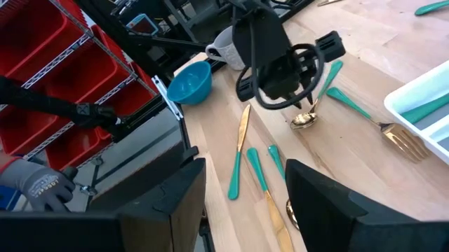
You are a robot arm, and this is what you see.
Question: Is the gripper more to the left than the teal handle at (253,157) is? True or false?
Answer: True

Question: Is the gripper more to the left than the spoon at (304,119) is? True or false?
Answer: True

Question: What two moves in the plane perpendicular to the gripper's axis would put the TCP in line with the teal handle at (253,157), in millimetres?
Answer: Right 47 mm; down 160 mm.

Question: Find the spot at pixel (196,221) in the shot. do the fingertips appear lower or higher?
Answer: Higher.

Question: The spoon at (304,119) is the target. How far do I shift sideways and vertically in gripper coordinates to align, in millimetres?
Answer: Right 139 mm; down 80 mm.

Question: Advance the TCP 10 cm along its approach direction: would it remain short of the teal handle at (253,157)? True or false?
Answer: True

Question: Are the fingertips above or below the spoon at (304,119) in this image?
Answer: Below.

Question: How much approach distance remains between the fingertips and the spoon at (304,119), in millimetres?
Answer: About 307 mm.

